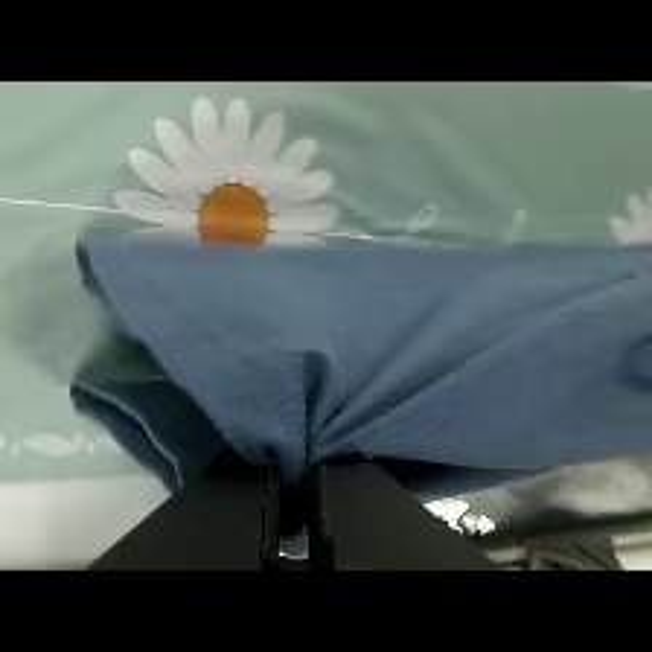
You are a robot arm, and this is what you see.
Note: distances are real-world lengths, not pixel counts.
Input: Could you work out the distance between the spot at [551, 138] and the spot at [50, 114]? No need to be exact. Write numbers in words.
Output: Twenty-nine centimetres.
Input: The spot at [551, 138] and the spot at [243, 164]: which of them is farther from the lens?
Output: The spot at [551, 138].
Input: How far is the spot at [353, 117] from where the picture was taken? No need to be exact. Write numbers in words.
Output: Thirty-seven centimetres.
Input: Depth to the spot at [50, 114], please. No need to be exact. Write numbers in words.
Output: Thirty-one centimetres.
Input: Roughly how much farther back than the spot at [24, 432] is the spot at [630, 225]? No need to be exact. Write numbers in words.
Output: Thirteen centimetres.
Input: Quick one: depth of the spot at [537, 505]? No need to be exact. Write numbers in words.
Output: Forty-eight centimetres.
